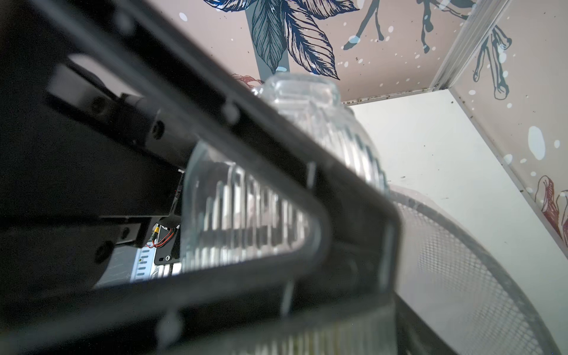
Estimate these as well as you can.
How far back from the lens is point column 422, row 74 (cm)?
Answer: 60.2
Tell me how far into the scene point column 335, row 45 sits, measured from the camera. Report lengths in cm.
Answer: 50.9
Point column 510, row 59 — depth (cm)?
Answer: 44.0
Camera-to-point column 164, row 265 range (cm)?
Answer: 43.5
Is distance camera to point column 517, row 139 smaller than 27 cm?
Answer: No.
Estimate how far point column 335, row 45 lies from point column 422, row 74 in the physical scene. Report lengths in cm.
Answer: 30.1
